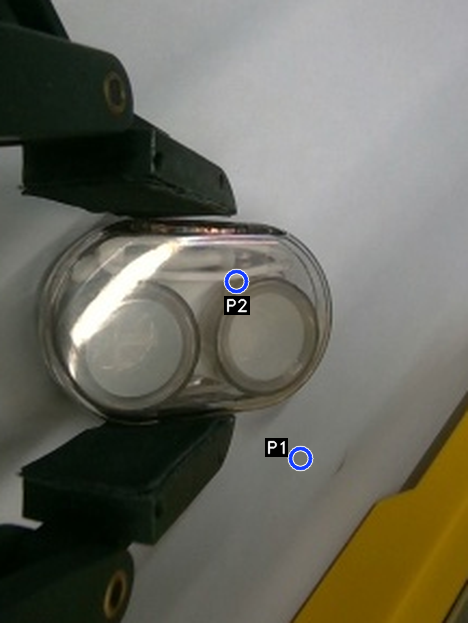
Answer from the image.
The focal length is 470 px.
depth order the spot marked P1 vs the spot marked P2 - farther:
spot marked P1
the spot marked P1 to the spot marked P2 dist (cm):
6.5
